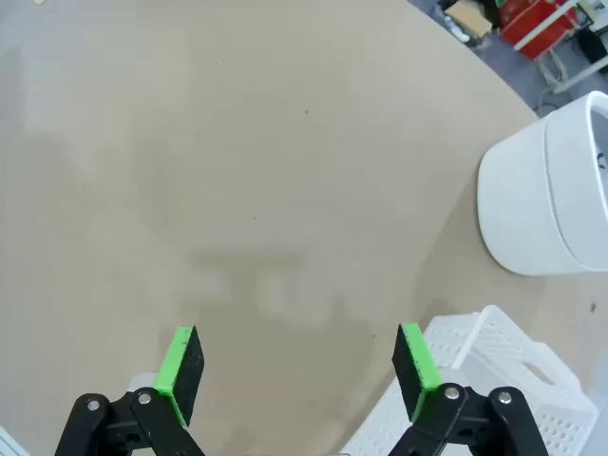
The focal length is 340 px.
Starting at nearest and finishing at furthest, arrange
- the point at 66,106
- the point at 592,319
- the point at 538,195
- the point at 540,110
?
the point at 538,195 → the point at 66,106 → the point at 592,319 → the point at 540,110

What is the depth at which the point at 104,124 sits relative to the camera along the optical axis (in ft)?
0.773

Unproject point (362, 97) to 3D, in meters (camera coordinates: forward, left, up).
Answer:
(0.281, -0.050, 0.122)

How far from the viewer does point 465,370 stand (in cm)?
26.3

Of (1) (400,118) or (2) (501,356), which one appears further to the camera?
(1) (400,118)

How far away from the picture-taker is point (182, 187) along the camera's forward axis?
24.2cm

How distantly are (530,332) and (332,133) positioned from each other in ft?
0.900

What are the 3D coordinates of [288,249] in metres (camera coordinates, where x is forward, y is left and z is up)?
(0.252, 0.012, -0.009)

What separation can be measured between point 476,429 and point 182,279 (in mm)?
207

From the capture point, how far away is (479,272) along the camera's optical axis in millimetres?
282

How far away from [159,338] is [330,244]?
5.68 inches

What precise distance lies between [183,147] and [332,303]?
0.533 ft

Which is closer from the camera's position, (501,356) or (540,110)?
(501,356)

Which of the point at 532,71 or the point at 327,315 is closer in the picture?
the point at 327,315

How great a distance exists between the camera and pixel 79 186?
0.741 ft

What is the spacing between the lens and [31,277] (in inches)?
8.24

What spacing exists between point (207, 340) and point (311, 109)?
19.7cm

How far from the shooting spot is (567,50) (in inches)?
67.75

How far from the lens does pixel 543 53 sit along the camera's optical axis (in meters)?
1.487

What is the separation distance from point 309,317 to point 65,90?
284 mm

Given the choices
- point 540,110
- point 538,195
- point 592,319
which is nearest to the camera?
point 538,195

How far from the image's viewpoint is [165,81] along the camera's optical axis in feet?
0.818

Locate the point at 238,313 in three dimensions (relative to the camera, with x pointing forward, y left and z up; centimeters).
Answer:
(23.9, 4.7, -5.5)
